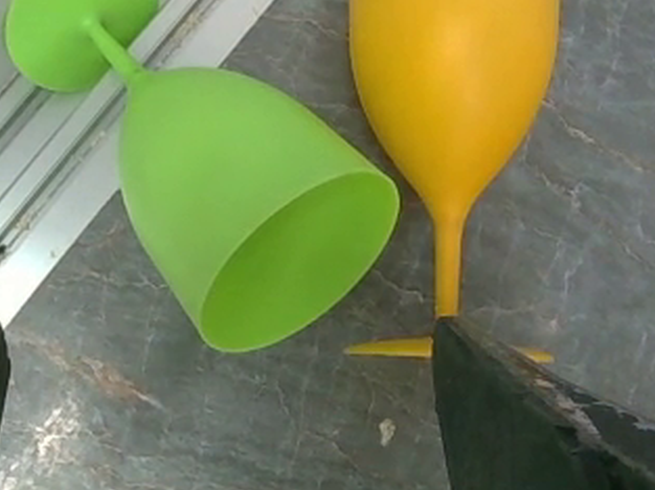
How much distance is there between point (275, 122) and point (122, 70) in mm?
98

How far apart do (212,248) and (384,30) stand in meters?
0.112

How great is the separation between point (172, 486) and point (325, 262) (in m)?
0.108

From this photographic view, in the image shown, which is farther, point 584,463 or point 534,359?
point 534,359

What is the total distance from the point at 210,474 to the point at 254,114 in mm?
147

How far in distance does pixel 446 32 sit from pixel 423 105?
0.027 m

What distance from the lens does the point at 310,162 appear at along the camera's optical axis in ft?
0.839

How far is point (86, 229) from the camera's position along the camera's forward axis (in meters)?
0.327

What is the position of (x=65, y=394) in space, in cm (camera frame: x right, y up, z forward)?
(-10.4, -6.0, 31.7)

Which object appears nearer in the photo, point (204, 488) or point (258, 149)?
point (258, 149)

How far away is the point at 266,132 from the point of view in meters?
0.263

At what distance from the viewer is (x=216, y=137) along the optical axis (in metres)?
0.265

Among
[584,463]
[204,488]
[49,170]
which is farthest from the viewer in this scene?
[49,170]

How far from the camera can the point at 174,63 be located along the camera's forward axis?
1.175ft

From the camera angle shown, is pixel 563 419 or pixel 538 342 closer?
pixel 563 419

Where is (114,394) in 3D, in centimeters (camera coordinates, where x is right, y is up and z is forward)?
(-8.6, -6.0, 32.1)

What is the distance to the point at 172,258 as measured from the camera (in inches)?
10.41

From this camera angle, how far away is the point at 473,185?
0.313 metres

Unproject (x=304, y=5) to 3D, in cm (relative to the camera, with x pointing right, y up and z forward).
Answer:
(-1.1, 10.6, 36.0)

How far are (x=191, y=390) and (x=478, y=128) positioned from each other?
0.493 feet

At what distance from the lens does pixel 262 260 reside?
1.050 feet

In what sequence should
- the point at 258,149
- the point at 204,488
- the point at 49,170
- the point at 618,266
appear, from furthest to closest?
the point at 618,266 → the point at 49,170 → the point at 204,488 → the point at 258,149

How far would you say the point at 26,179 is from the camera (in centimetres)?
35.0
